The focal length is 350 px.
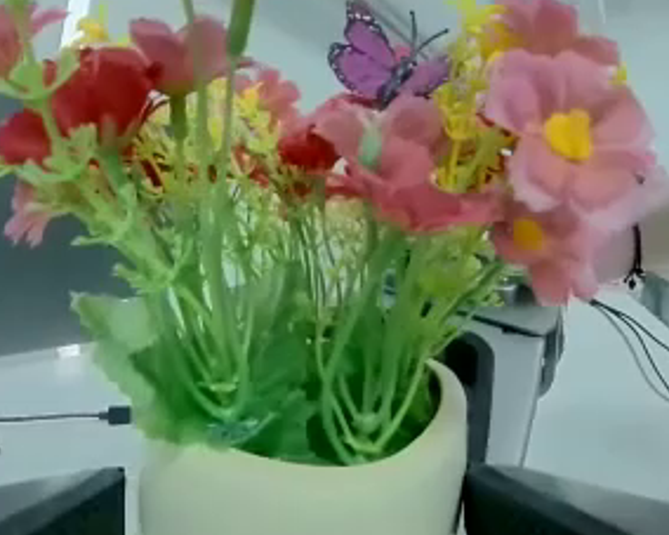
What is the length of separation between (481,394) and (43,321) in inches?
13.90

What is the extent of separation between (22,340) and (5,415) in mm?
103

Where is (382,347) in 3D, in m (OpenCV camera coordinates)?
(0.012, 0.019, 0.084)

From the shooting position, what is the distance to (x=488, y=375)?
0.450 feet

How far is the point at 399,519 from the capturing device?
74 millimetres

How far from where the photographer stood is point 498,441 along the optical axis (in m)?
0.114

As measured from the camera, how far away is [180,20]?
24.92 inches

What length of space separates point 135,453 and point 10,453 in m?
0.078

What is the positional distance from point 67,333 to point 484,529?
0.360 meters

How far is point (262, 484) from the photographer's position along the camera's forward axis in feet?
0.228

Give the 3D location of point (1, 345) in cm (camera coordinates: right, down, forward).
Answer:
(-29.5, 6.3, 23.5)

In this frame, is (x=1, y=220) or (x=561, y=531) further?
(x=1, y=220)

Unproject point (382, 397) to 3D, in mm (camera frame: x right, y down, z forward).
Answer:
(12, 31, 82)

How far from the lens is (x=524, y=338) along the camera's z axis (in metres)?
0.148

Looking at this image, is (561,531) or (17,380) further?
(17,380)

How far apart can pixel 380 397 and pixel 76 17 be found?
2.576 ft

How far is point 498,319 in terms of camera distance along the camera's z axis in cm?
15.8

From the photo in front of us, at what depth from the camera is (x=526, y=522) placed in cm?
6.8

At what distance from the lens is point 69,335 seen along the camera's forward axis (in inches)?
11.20

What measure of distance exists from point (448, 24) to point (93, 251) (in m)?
1.594
